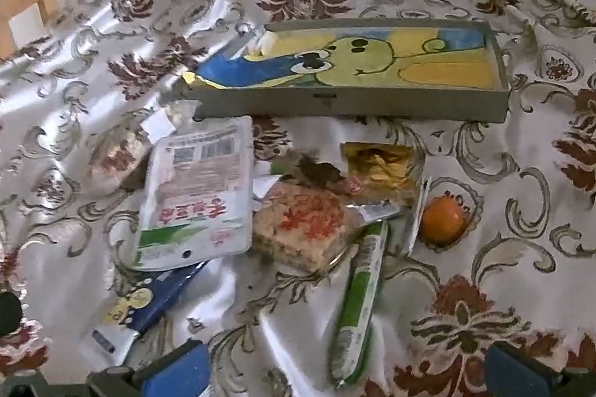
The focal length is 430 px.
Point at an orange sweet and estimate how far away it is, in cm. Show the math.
Pixel: (443, 219)
Opposite edges: (432, 243), (454, 199)
Apparent span = √((454 - 432)² + (243 - 199)²) = 49 px
Real span ≈ 3.7 cm
Depth = focal length · real span / apparent span = 430 · 3.7 / 49 = 32.5 cm
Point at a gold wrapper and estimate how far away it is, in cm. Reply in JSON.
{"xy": [378, 161], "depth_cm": 38.8}
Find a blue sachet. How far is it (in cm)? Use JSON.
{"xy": [143, 308], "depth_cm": 26.6}
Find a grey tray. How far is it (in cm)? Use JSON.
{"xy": [354, 108], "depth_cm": 42.4}
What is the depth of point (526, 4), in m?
0.610
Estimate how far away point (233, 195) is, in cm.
32.7
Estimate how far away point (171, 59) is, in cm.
57.8
